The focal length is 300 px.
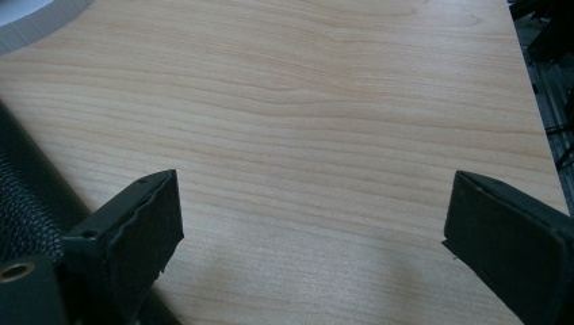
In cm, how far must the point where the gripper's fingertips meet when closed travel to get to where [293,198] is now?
2.0

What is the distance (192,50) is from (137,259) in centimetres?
14.8

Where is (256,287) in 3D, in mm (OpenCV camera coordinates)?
(-11, 47, 110)

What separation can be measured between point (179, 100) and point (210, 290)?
0.10 metres

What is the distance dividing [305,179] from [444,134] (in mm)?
75

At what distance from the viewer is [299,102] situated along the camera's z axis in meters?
0.16

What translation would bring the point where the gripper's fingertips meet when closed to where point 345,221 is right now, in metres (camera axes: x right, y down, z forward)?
(0.016, 0.018, 0.011)

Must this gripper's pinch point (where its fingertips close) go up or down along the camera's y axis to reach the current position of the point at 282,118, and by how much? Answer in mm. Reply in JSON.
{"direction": "up", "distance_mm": 29}

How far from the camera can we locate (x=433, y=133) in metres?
0.15

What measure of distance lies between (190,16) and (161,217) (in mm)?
169

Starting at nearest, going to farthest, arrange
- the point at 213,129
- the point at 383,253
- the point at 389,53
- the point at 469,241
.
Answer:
the point at 469,241
the point at 383,253
the point at 213,129
the point at 389,53

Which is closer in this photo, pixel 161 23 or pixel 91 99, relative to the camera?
pixel 91 99

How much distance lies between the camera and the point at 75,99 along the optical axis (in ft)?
0.53

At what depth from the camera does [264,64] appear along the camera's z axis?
0.17 m

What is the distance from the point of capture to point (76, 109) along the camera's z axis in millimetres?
157

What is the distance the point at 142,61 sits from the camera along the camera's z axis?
0.18 m

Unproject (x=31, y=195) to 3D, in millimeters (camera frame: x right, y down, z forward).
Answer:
(-97, 13, 111)

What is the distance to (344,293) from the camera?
0.11 m

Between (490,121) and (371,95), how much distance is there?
6.2cm

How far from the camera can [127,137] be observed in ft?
0.48

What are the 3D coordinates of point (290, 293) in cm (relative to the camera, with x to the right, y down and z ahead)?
(0.1, 4.9, 10.9)

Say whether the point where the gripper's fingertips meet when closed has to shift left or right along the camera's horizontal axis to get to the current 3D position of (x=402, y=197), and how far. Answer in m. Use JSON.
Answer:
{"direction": "right", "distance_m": 0.042}

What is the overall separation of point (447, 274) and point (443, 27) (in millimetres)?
158

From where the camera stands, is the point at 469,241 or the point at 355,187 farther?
the point at 355,187

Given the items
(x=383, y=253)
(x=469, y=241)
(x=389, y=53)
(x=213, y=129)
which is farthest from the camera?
(x=389, y=53)

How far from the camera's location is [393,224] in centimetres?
12.2

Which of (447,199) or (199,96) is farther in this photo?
(199,96)
